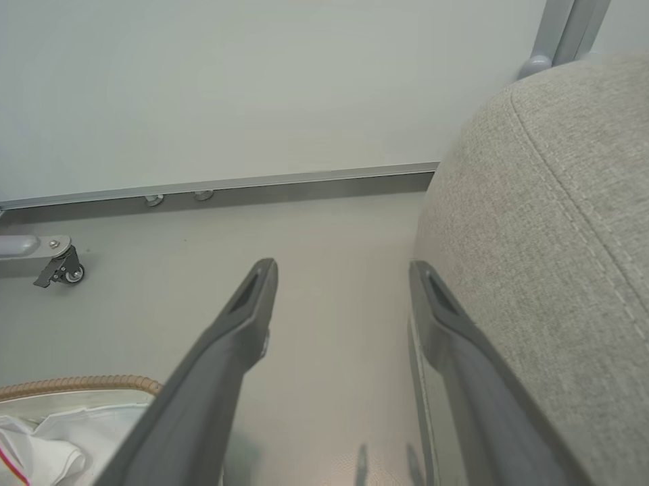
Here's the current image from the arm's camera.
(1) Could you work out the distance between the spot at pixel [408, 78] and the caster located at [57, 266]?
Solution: ~61.7 centimetres
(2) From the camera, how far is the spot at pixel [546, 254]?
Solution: ~13.5 centimetres
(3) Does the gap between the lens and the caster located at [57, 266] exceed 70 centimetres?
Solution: No
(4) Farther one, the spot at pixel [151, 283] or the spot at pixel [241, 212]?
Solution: The spot at pixel [241, 212]
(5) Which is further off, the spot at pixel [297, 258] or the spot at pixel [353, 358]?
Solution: The spot at pixel [297, 258]
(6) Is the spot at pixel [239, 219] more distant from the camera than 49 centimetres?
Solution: Yes
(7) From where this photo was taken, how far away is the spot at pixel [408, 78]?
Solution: ~45.1 centimetres
